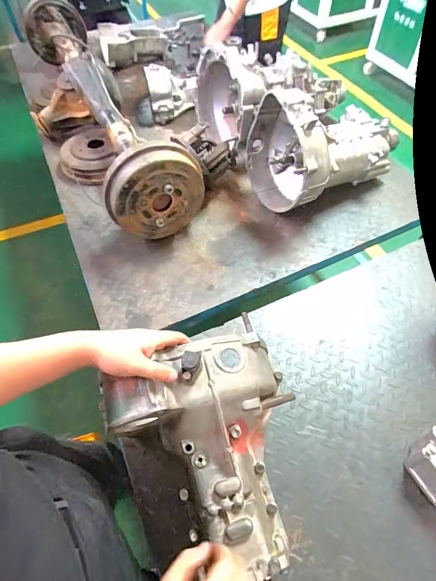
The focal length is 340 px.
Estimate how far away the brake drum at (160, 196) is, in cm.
91.3
